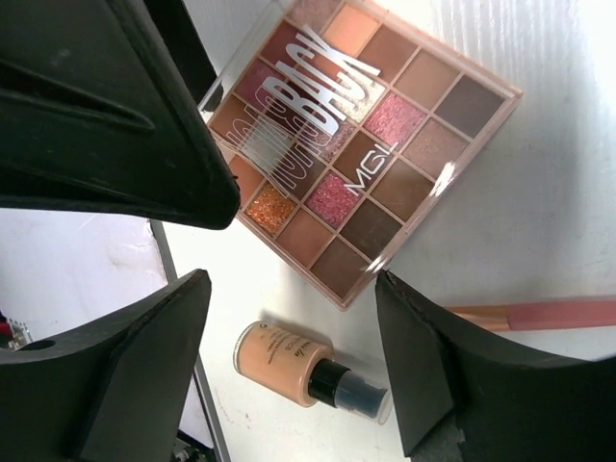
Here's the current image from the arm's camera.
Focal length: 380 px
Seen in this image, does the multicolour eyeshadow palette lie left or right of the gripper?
Right.
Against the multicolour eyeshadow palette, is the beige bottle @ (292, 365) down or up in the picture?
Down.
